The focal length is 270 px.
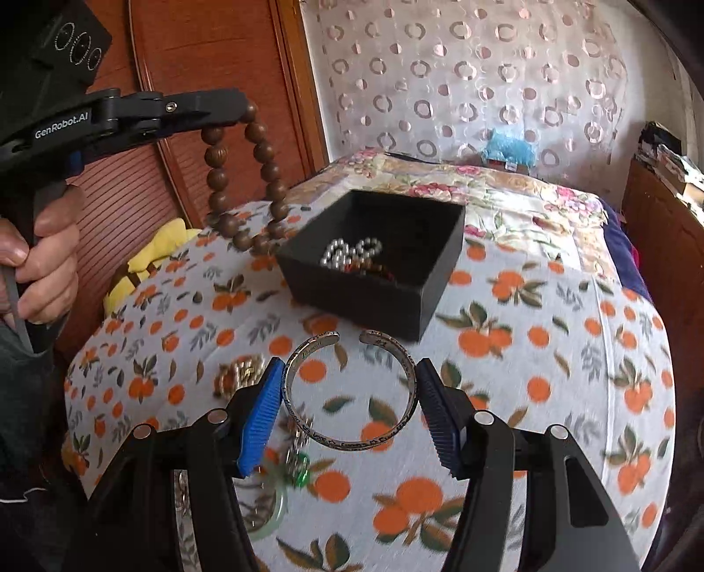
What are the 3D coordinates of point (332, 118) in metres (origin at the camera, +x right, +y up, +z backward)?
(-0.151, 1.502, -1.919)

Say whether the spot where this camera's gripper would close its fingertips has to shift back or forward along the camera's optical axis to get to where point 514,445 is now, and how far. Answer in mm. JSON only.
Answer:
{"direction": "back", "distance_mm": 73}

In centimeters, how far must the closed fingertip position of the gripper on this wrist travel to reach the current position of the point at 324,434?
6.6

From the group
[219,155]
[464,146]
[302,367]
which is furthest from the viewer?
[464,146]

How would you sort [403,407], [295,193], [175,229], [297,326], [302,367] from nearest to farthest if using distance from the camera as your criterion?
[403,407] < [302,367] < [297,326] < [175,229] < [295,193]

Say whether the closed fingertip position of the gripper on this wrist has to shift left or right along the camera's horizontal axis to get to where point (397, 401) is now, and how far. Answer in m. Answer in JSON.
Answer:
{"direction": "right", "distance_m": 0.031}

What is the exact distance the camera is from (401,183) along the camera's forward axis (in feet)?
3.685

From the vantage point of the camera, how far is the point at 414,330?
0.188m

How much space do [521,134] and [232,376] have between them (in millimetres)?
2080

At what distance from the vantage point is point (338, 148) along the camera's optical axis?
211.2cm

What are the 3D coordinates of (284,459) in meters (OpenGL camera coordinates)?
(-0.043, -0.107, -0.152)

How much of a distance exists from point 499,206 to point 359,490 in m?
1.044

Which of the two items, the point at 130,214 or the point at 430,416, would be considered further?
the point at 130,214

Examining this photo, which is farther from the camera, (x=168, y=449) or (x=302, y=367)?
(x=302, y=367)

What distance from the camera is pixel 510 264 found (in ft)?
0.795

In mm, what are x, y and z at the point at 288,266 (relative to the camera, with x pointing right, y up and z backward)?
(-50, 25, -217)

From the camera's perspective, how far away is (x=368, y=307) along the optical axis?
0.197 metres

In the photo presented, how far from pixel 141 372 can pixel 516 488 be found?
0.345 m

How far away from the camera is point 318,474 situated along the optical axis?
14.2 centimetres

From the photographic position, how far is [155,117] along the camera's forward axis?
7.6 centimetres

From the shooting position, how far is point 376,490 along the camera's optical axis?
13.1 centimetres

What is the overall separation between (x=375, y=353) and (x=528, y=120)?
6.554 feet

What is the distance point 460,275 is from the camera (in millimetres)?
245

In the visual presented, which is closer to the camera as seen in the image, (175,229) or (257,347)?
(257,347)

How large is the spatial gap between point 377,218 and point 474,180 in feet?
3.401

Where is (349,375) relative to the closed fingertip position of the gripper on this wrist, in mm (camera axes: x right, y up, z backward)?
(-2, -21, -62)

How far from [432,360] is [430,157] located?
6.695 ft
